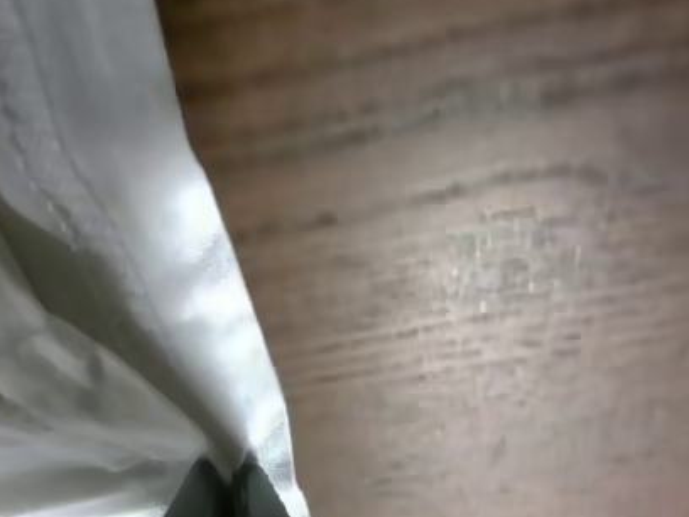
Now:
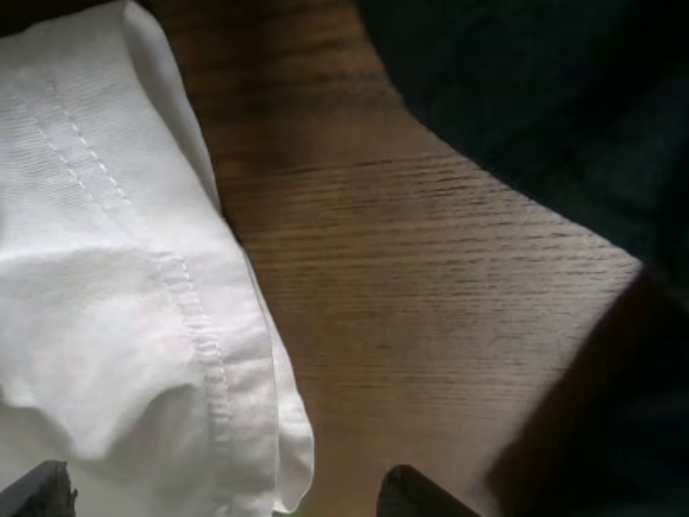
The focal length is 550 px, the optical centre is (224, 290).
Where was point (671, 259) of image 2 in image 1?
out of view
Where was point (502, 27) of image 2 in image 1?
out of view
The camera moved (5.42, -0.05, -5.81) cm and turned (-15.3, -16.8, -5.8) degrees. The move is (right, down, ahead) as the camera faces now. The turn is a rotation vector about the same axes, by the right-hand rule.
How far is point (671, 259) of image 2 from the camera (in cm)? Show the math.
In image 1: out of view, so can't triangulate
Estimated depth ≈ 8.3 cm
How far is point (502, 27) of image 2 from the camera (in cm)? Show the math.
In image 1: out of view, so can't triangulate
Estimated depth ≈ 7.1 cm
